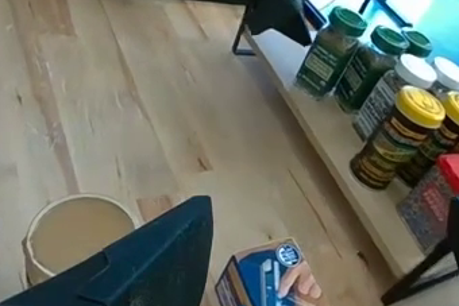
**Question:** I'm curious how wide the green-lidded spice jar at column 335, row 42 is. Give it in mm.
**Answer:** 48 mm wide.

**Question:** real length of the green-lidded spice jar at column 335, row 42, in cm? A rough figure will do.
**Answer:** Roughly 11 cm at its longest.

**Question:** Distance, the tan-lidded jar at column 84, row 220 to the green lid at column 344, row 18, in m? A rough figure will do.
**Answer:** Looks like 0.36 m.

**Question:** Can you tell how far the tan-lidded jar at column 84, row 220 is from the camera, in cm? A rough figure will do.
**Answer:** Somewhere near 25 cm.

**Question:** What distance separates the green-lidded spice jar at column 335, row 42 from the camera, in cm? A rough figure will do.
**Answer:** 50 cm from the camera.

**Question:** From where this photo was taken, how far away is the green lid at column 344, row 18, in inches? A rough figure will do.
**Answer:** That's 20 in.

